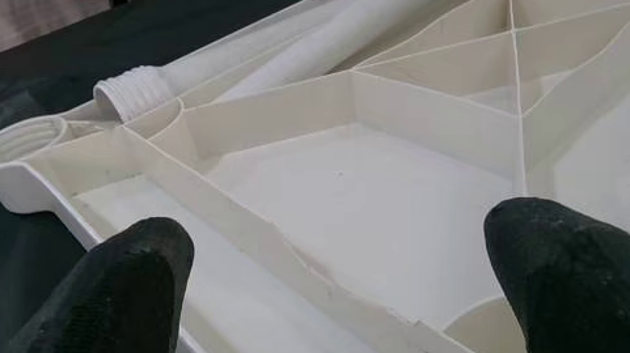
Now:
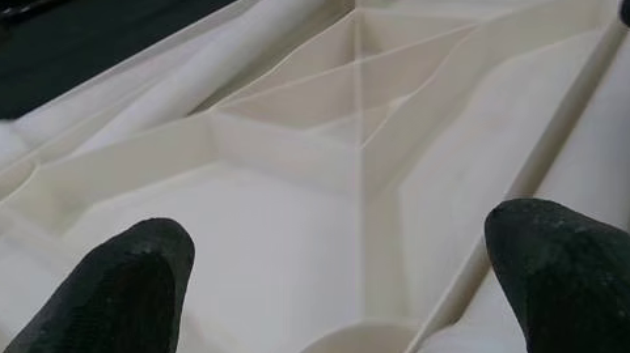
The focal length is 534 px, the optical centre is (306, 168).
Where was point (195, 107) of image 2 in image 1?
[335, 66]
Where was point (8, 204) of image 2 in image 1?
[155, 143]
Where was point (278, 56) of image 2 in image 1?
[419, 24]
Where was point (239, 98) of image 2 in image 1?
[383, 59]
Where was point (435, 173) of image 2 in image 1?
[604, 152]
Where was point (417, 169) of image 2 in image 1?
[581, 146]
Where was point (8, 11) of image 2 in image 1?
out of view
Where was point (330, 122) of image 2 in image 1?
[478, 92]
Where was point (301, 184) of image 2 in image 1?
[448, 152]
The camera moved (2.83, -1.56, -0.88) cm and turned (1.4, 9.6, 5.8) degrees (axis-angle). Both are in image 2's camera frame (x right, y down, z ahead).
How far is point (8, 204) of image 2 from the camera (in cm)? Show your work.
Match in image 1: (155, 143)
Lens distortion: small
Without the rotation = (155, 143) rotated by (-1.4, -9.6, -5.8) degrees = (52, 176)
Parallax in x = 52 − 8 = 44 px
Pixels from centre = 52 − 306 = -254 px
Depth = (focal length × move right − pixels from centre × move ahead) / parallax = (534 × 2.83 − (-254) × (-0.88)) / 44 = (1511.22 − 223.52) / 44 = 1287.7 / 44 = 29.3 cm
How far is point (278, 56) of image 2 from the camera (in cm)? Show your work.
Match in image 1: (419, 24)
Lens distortion: small
Without the rotation = (419, 24) rotated by (-1.4, -9.6, -5.8) degrees = (314, 35)
Parallax in x = 314 − 278 = 36 px
Pixels from centre = 314 − 306 = 8 px
Depth = (focal length × move right − pixels from centre × move ahead) / parallax = (534 × 2.83 − 8 × (-0.88)) / 36 = (1511.22 − (-7.04)) / 36 = 1518.26 / 36 = 42.2 cm
